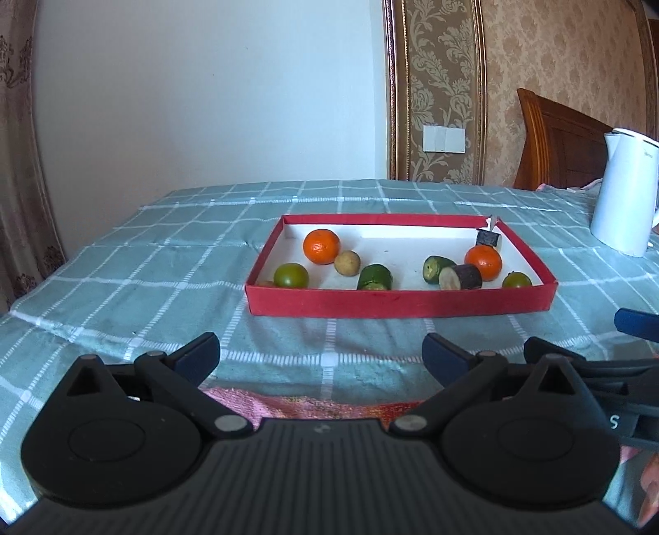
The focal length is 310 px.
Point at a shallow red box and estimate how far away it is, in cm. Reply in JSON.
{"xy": [400, 303], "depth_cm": 26.0}
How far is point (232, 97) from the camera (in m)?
0.832
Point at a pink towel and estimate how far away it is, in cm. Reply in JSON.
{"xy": [297, 401], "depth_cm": 18.7}
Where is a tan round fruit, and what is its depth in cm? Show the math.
Position in the image: (347, 264)
Edges: (334, 263), (360, 263)
Size in the image = 360 - 334 = 26 px
True size ≈ 2.8 cm
Distance from the camera = focal length · true size / size in the image = 310 · 2.8 / 26 = 33.4 cm
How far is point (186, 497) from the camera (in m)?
0.036
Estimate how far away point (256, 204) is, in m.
0.601
